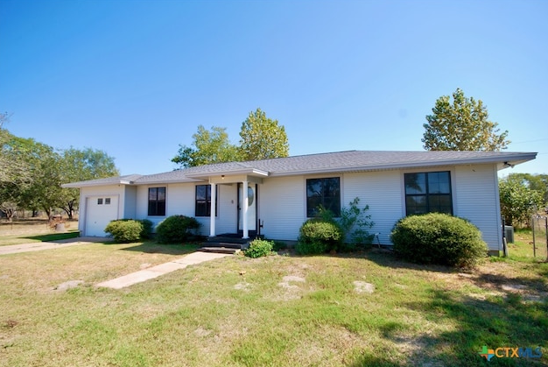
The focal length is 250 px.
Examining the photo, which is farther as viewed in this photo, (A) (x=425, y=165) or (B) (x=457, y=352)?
(A) (x=425, y=165)

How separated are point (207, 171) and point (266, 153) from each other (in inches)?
672

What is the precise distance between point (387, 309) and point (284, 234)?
246 inches

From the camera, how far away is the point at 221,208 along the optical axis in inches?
435

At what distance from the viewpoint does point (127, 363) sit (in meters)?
2.52

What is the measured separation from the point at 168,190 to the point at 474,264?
481 inches

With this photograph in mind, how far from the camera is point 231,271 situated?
6.23m

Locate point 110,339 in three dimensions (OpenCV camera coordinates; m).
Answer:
(-1.98, 1.89, 2.99)

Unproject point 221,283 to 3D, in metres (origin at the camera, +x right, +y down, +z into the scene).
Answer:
(-1.13, 2.12, 5.26)

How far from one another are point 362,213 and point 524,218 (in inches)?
391

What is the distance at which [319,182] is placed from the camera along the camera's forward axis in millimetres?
9484

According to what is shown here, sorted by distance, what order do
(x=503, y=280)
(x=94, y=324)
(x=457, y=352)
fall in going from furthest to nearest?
(x=503, y=280)
(x=94, y=324)
(x=457, y=352)

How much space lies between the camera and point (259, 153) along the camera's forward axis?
27.5m

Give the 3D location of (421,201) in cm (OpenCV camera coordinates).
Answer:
(479, 57, 804)

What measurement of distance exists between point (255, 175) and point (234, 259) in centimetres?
341

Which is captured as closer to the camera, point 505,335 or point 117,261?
point 505,335

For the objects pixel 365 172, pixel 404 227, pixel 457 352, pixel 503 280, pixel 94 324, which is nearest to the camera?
pixel 457 352

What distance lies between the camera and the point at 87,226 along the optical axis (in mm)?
14309

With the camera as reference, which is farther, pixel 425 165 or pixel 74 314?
pixel 425 165

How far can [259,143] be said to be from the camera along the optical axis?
27.4 metres

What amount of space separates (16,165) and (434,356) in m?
23.0

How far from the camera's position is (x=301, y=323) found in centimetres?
333

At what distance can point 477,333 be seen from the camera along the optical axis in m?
3.01
